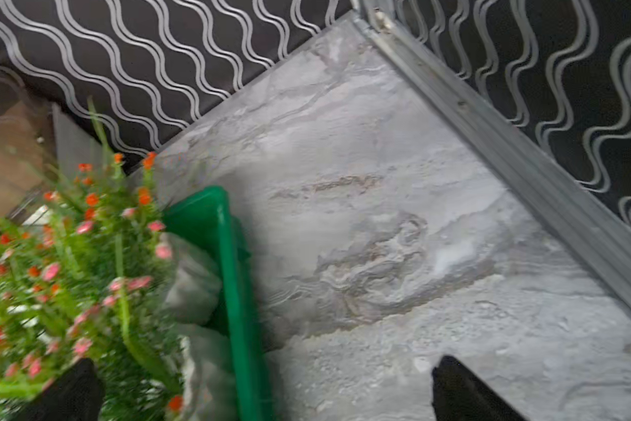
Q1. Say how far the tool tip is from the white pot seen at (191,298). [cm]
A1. About 23.1 cm

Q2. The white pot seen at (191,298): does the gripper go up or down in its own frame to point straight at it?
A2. Down

